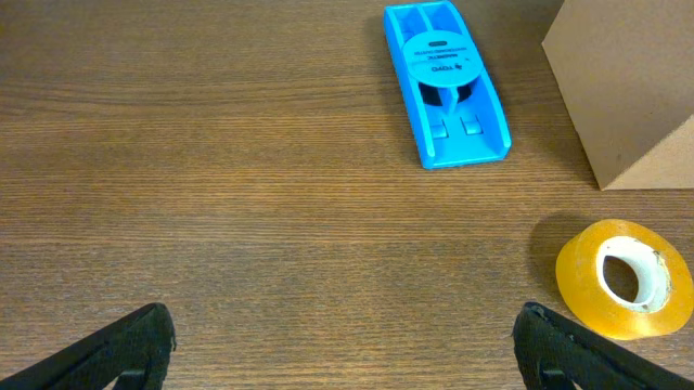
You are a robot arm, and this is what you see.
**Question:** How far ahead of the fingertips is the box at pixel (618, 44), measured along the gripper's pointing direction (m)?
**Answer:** About 0.142 meters, forward only.

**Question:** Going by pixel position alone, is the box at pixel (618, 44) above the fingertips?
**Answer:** Yes.

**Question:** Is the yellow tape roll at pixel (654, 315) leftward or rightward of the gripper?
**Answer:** Looks like right.

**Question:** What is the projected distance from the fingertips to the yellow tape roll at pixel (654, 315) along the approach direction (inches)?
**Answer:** I'd say 1.9 inches.

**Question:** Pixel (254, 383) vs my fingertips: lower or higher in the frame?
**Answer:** Pixel (254, 383) is lower in the frame.

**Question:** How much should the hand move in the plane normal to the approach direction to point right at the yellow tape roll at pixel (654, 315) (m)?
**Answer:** Move 0.141 meters to the right and 0.047 meters down.

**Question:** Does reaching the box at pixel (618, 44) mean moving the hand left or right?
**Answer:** Right, I think.

